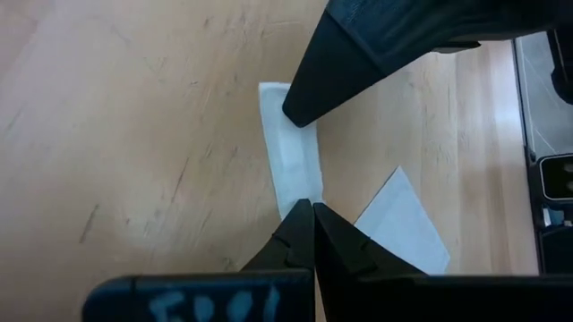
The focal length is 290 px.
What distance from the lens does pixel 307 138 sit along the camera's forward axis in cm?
12.8

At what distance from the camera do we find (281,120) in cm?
12.0

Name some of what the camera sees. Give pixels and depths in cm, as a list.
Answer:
- narrow white strip packet [291, 161]: 12.1 cm

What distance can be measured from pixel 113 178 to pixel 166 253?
2.7cm

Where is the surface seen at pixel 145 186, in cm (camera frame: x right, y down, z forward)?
(-4.3, 0.7, 8.6)

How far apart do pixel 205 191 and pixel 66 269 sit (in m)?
0.04

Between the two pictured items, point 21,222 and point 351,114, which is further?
point 351,114

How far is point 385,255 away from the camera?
67 millimetres

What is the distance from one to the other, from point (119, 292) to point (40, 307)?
54mm

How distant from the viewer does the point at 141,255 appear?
83 millimetres

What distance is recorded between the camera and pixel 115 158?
82mm

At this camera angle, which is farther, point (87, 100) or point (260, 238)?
point (260, 238)

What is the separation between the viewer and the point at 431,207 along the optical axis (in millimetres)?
181

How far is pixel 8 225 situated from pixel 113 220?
2.1 cm

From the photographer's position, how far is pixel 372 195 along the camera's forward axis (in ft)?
0.49

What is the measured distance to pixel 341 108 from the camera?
0.478ft

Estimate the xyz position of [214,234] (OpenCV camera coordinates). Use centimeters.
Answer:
(-2.5, 2.4, 9.6)

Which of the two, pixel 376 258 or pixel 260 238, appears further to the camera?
pixel 260 238
